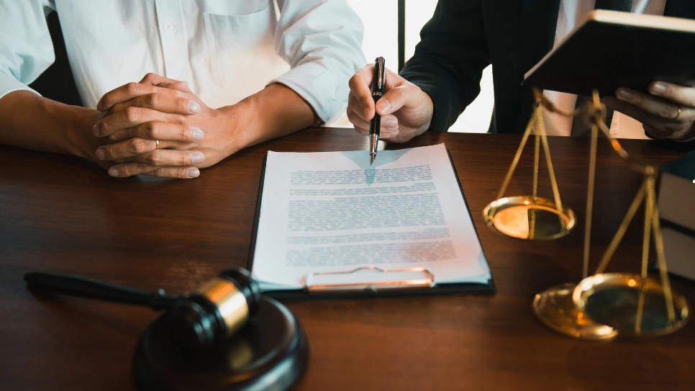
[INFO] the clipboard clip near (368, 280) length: 4.7 in
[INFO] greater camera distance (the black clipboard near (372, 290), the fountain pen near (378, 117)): the fountain pen
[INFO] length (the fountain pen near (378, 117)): 5.4 in
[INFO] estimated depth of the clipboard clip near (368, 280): 27.4 in
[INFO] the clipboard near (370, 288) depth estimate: 26.9 in
